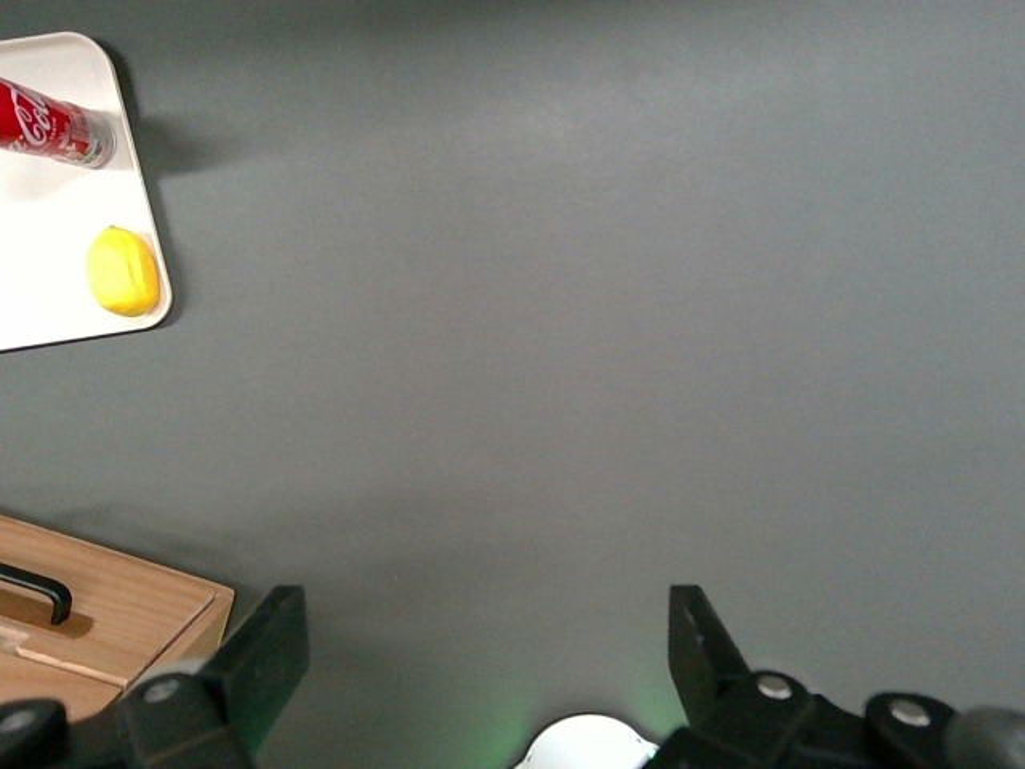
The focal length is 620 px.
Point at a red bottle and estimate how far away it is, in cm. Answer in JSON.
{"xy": [44, 127], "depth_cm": 48.6}
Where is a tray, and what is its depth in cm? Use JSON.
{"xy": [55, 204], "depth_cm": 58.1}
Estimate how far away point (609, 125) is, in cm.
58.7
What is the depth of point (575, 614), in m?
0.679
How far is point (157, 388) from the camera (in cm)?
61.9
